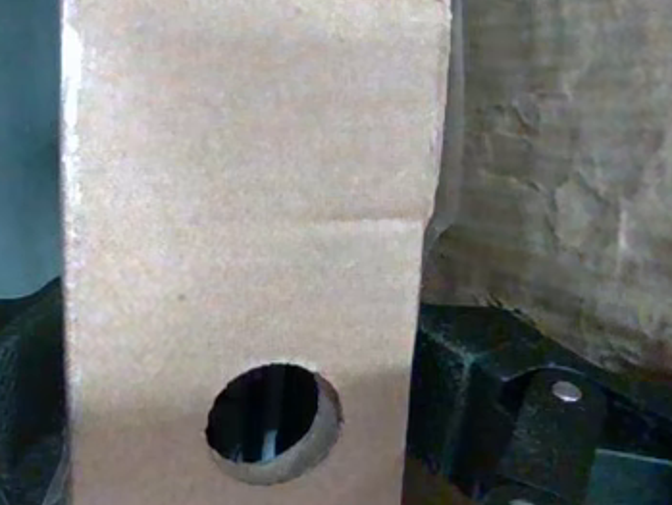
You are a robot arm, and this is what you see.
**Could you figure out which of the spot at (195, 103) and the spot at (574, 209) is farther away?**
The spot at (574, 209)

**Find the depth of the spot at (647, 342). Spell it out.**
Five inches

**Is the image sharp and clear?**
No, it looks soft and somewhat grainy.

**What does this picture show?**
A close-up of a brown cardboard piece with a round hole near its bottom, with dark mechanical parts behind it and a wrinkled brown surface to the right.

**Checking: how far is the flat brown cardboard box at (260, 207) from my camera right now? Spell it out.**
Five inches

